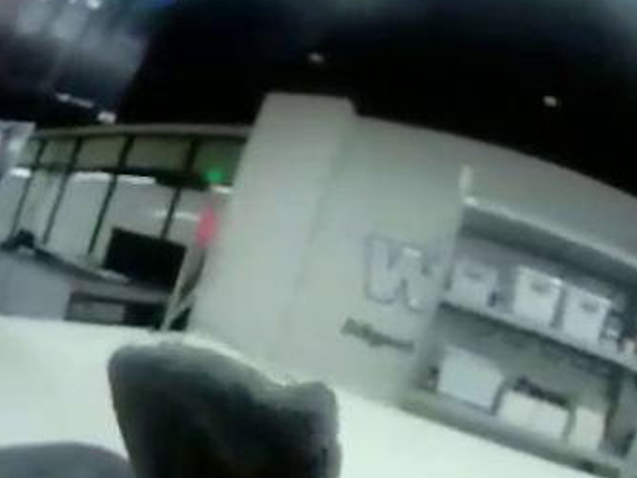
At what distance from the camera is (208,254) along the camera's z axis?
3.055 m

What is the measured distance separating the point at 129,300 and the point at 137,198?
2.016 m

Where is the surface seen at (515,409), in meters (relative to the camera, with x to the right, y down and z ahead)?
(1.222, 0.950, 2.105)

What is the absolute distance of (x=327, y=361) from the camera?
280.5 cm

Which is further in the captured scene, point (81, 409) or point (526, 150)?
point (526, 150)

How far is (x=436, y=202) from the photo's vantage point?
9.674 feet

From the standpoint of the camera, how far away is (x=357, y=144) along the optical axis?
3.214 metres

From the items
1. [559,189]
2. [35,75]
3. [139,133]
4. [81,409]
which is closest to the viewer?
[81,409]

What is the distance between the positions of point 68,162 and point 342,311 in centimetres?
413.2

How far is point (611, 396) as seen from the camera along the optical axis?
220.7cm

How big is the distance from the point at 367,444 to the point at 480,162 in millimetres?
2770

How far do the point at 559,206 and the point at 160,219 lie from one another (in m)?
3.691

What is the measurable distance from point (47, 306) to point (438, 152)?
2.921m

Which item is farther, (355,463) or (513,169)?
(513,169)

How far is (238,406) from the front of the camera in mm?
120

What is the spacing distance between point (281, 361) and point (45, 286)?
172.9cm

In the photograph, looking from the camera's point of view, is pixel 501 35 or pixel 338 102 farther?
pixel 338 102

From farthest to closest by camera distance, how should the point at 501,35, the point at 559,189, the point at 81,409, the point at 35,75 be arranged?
the point at 559,189 > the point at 501,35 > the point at 35,75 > the point at 81,409

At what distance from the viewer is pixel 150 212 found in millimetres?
4101

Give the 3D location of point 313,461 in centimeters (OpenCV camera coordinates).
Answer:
(0.0, 6.5, 10.7)

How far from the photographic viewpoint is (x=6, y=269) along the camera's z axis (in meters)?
2.035

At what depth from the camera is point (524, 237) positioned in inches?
93.30

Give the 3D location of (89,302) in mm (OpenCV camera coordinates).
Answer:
(-1412, 343, 2222)
